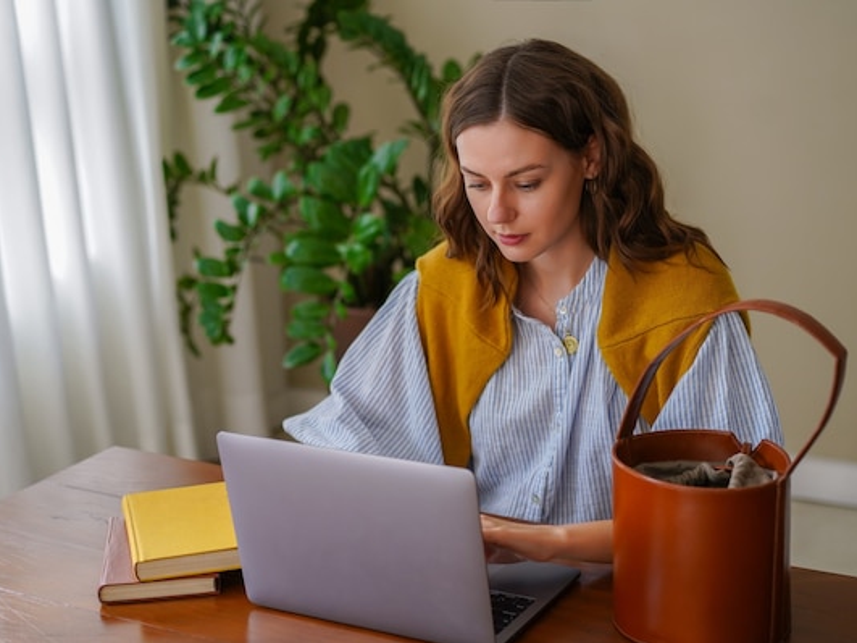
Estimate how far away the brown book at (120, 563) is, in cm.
145.4
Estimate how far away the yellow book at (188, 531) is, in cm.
152.0
